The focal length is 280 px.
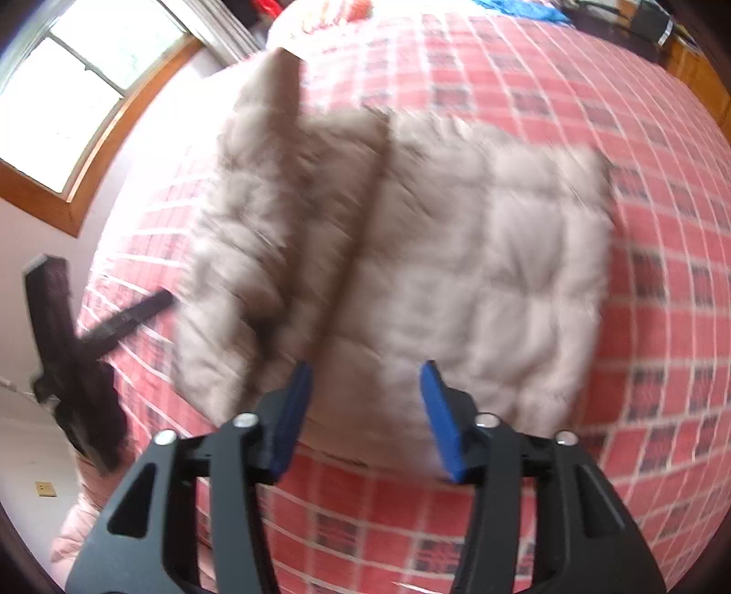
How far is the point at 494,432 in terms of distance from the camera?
2.73 inches

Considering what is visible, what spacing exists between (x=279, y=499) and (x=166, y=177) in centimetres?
63.9

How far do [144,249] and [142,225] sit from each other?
0.284 feet

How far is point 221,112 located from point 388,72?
384 mm

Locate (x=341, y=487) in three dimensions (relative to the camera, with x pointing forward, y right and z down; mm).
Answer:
(218, -23, 173)

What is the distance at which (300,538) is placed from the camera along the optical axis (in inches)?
8.58

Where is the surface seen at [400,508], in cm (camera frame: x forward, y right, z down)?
(19.7, 3.0, 18.2)

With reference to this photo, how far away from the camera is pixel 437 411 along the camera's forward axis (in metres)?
0.093

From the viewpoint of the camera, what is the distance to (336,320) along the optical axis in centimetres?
19.8

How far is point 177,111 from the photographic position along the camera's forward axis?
60.7 cm

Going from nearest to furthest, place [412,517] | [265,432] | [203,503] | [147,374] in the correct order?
[265,432] → [412,517] → [203,503] → [147,374]

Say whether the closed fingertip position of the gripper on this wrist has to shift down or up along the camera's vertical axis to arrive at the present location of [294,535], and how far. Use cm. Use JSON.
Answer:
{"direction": "down", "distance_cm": 22.1}

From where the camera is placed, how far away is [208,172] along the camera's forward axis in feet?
1.278

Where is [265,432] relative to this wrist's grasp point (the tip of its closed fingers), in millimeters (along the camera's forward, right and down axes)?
(-56, -31, 3)

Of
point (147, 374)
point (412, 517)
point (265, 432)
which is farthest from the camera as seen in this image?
point (147, 374)

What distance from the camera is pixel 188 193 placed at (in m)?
0.396

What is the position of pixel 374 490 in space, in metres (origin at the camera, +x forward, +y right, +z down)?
(0.209, 0.007, 0.168)

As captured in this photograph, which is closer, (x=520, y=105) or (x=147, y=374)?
(x=520, y=105)

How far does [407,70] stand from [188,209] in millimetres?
408

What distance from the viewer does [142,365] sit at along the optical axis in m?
0.351

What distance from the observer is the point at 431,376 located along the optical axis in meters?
0.106

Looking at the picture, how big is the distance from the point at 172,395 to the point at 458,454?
0.398 metres

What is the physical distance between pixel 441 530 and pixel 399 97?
1.564 feet

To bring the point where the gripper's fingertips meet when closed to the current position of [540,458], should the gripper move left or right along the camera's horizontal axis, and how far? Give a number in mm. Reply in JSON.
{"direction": "right", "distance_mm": 50}

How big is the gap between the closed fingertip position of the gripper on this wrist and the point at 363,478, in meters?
0.149

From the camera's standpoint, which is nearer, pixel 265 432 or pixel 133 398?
pixel 265 432

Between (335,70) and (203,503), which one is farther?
(335,70)
